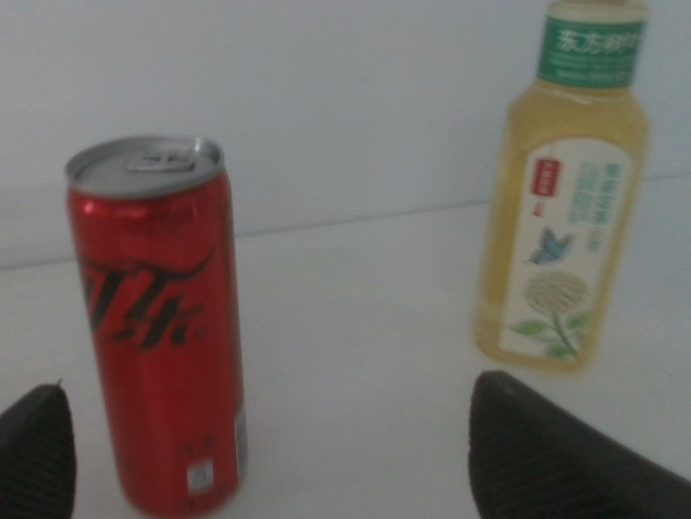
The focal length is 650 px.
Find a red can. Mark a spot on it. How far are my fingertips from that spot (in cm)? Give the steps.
Where the fingertips would meet: pixel (276, 420), depth ≈ 11.9 cm
Red can: pixel (160, 325), depth ≈ 21.3 cm
Ahead = object depth - fingertip depth = 21.3 - 11.9 = 9.4 cm
Right of the fingertips ≈ -3.5 cm
Down from the fingertips ≈ -0.8 cm
Straight-line distance = √(ahead² + right² + down²) = √(9.4² + (-3.5)² + (-0.8)²) = 10.1 cm
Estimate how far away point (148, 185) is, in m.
0.19
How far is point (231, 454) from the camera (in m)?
0.26
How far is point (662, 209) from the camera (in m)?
0.52
